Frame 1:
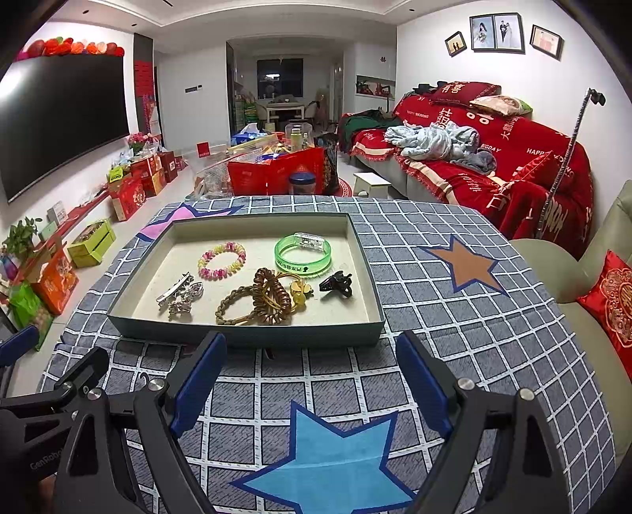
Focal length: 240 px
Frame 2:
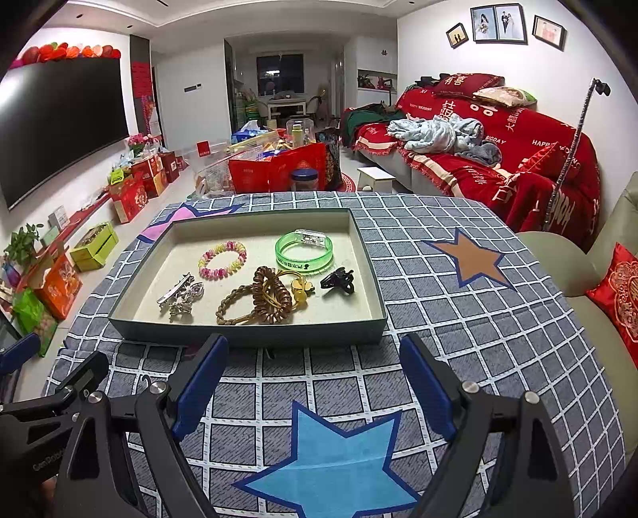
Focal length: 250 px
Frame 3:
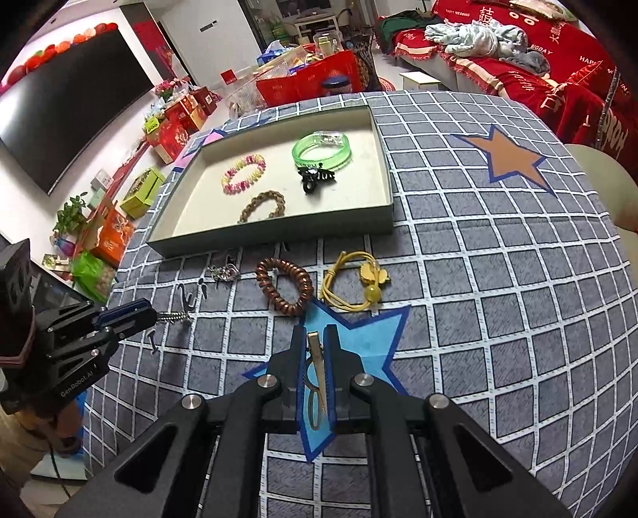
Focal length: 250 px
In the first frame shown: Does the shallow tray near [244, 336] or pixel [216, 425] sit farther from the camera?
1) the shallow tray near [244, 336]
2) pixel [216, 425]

1

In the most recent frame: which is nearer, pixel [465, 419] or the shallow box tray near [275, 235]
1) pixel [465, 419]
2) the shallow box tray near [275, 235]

1

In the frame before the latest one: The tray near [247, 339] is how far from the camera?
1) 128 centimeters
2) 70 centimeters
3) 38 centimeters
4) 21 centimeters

4

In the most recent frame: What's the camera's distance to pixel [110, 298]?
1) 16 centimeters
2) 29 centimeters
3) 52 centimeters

2

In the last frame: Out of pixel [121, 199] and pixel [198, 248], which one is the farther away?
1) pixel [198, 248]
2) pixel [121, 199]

2

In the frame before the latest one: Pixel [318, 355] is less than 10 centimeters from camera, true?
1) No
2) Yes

1

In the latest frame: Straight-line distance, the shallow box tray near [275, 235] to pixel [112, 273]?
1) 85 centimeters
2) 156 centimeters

2

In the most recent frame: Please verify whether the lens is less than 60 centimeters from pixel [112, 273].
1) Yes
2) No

2

